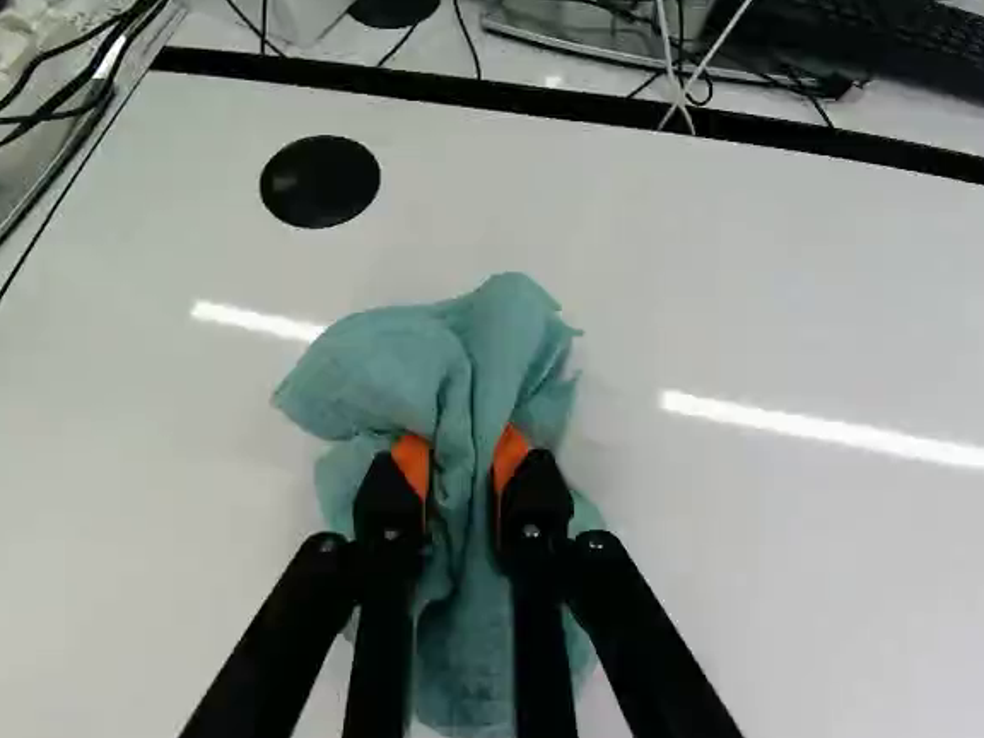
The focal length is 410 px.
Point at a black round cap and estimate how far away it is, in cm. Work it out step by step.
Position in the image: (322, 180)
Opposite edges: (260, 181), (380, 181)
Size in pixels = 380 - 260 = 120 px
True size ≈ 8.7 cm
Distance = focal length * true size / size in pixels = 410 * 8.7 / 120 = 29.7 cm
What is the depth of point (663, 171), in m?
0.304
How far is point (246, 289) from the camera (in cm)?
26.4
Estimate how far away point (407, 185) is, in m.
0.297
